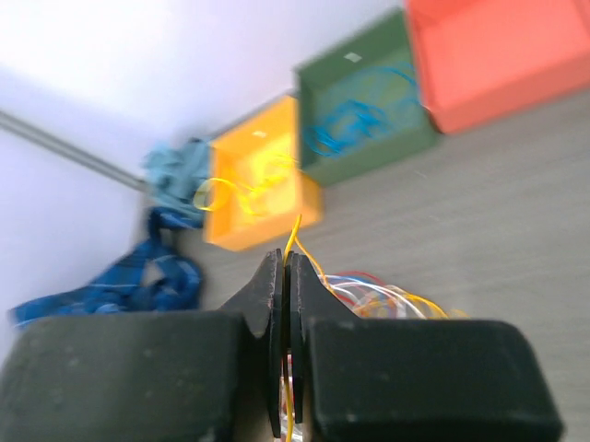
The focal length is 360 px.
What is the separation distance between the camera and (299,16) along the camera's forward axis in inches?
21.33

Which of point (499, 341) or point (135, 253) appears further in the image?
point (135, 253)

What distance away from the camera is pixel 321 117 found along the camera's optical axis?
23.27 inches

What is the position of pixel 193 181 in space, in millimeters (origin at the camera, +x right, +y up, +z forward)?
(-196, 74, 684)

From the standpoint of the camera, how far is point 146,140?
817 mm

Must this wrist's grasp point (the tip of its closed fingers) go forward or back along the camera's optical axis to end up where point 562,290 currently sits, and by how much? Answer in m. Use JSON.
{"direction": "forward", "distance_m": 0.170}

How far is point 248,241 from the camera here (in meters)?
0.561

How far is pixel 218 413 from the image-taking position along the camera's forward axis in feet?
0.108

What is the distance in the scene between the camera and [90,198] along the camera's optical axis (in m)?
0.854

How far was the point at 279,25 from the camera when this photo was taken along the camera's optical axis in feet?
1.821

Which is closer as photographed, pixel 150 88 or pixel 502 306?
pixel 502 306

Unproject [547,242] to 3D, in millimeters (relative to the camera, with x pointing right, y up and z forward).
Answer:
(239, -21, 340)

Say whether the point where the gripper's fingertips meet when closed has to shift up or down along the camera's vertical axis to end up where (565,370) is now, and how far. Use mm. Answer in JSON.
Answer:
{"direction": "down", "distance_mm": 108}

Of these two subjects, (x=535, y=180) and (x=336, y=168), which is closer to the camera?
(x=535, y=180)

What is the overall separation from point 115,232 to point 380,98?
0.699 meters

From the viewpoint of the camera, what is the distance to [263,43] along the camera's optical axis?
0.586 m

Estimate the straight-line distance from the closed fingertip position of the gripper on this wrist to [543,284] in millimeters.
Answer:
296

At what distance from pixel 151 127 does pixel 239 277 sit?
0.419 metres

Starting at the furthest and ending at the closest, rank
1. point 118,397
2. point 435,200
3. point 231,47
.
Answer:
point 231,47 → point 435,200 → point 118,397

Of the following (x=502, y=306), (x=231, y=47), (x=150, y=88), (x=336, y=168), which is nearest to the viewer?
(x=502, y=306)

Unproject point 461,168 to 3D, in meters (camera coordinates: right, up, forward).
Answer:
(0.192, 0.061, 0.419)

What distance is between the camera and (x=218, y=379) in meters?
0.034

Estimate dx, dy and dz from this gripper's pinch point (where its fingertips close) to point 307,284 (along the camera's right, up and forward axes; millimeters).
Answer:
(6, -1, -45)

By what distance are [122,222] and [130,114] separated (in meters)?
0.293

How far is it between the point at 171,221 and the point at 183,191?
6.9 cm

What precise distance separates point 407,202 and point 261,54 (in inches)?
14.15

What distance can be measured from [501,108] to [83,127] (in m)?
0.794
